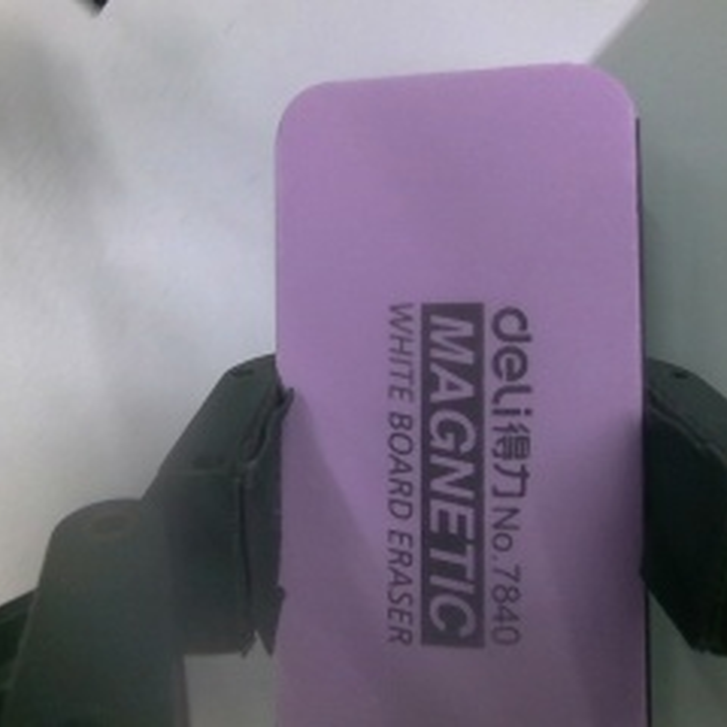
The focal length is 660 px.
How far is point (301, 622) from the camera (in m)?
0.090
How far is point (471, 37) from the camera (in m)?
0.316
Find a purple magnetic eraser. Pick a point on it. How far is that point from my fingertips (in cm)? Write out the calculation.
Where the fingertips would meet: at (444, 413), depth ≈ 11.2 cm
Purple magnetic eraser: at (461, 622), depth ≈ 8.7 cm
Forward = object depth - fingertip depth = 8.7 - 11.2 = -2.5 cm
Right of the fingertips ≈ 0.0 cm
Down from the fingertips ≈ 2.6 cm
Straight-line distance = √(forward² + right² + down²) = √((-2.5)² + 0.0² + 2.6²) = 3.6 cm
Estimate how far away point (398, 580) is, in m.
0.088
